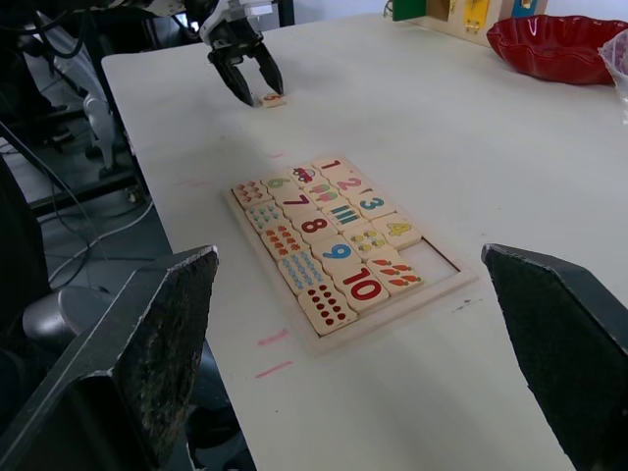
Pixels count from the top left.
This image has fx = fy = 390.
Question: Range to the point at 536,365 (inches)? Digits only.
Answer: 3.1

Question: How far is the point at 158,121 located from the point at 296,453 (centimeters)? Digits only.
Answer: 45.3

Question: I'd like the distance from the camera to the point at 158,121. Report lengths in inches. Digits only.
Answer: 19.9

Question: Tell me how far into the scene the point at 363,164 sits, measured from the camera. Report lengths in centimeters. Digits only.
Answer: 39.1

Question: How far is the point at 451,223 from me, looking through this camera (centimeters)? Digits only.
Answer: 31.5

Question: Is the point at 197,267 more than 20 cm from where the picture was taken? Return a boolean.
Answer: false

